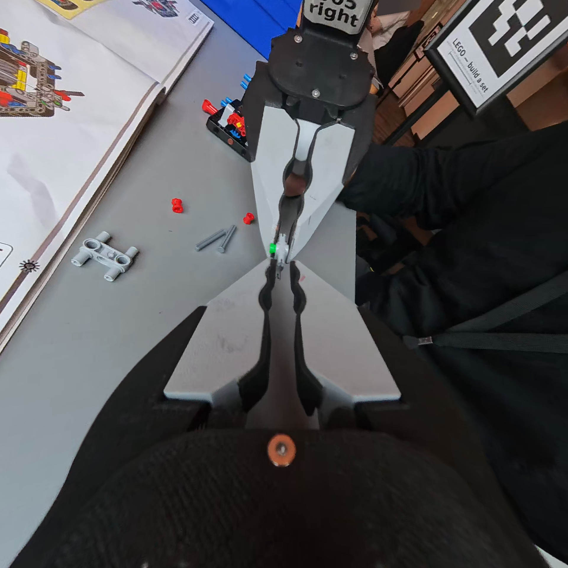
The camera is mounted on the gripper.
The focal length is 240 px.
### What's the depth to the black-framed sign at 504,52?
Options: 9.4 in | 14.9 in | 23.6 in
23.6 in

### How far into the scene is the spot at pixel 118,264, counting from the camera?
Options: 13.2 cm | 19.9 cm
13.2 cm

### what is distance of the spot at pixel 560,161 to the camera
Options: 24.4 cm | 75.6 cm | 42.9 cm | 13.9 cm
24.4 cm

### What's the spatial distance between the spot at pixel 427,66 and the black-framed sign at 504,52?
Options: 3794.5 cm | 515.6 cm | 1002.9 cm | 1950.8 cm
515.6 cm

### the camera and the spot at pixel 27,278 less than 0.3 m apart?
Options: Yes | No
Yes

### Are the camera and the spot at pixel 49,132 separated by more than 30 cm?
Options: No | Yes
No

